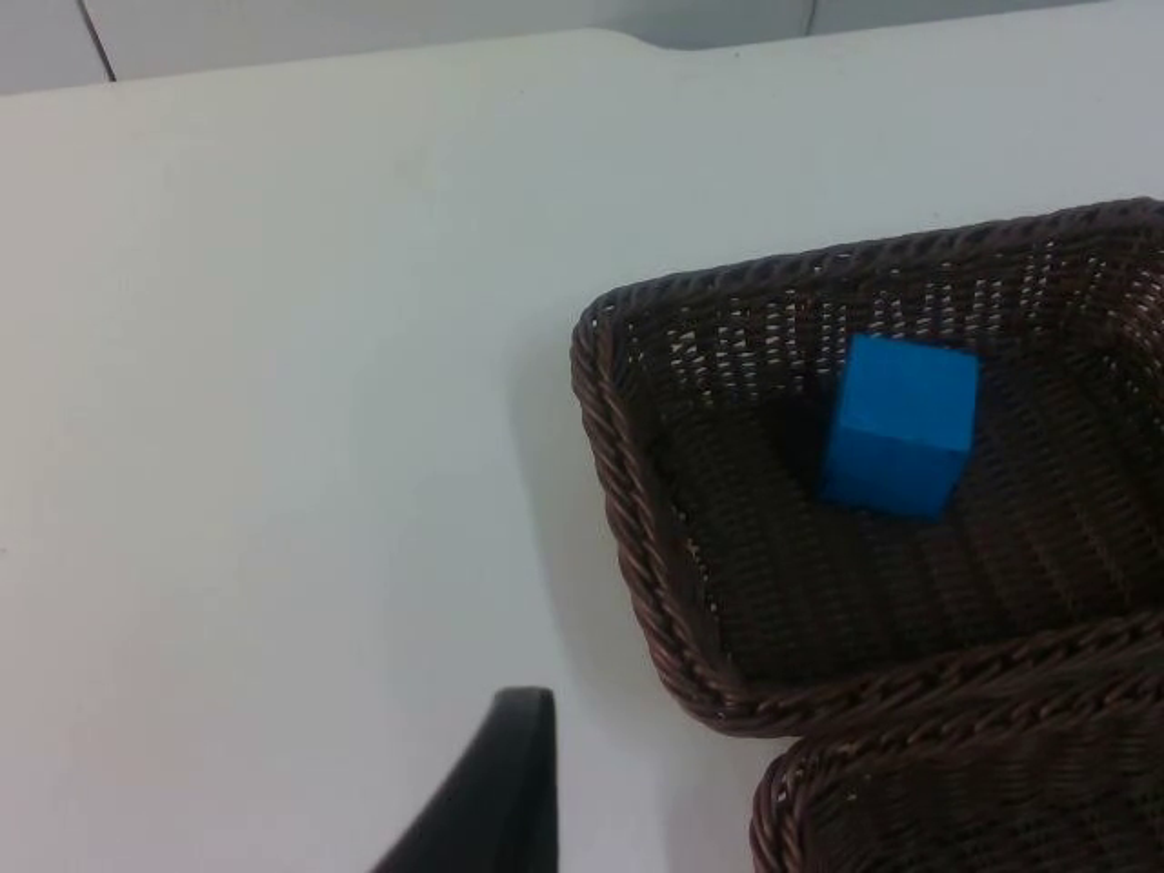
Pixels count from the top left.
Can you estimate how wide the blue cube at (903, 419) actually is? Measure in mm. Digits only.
50
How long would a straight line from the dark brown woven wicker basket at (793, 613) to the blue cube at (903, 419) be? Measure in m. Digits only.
0.087
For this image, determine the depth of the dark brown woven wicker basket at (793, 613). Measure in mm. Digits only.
440
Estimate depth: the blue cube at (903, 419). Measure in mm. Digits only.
425
